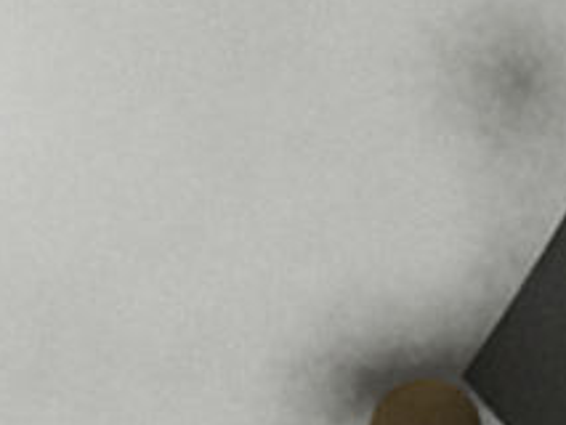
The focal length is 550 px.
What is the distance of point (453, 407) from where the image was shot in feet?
0.569

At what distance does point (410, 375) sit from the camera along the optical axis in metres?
0.204

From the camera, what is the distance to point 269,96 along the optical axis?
0.557 feet

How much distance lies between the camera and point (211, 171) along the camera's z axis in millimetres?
173

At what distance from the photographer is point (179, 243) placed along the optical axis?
0.177 m

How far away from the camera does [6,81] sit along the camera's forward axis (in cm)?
15.5

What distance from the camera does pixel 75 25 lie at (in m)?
0.154
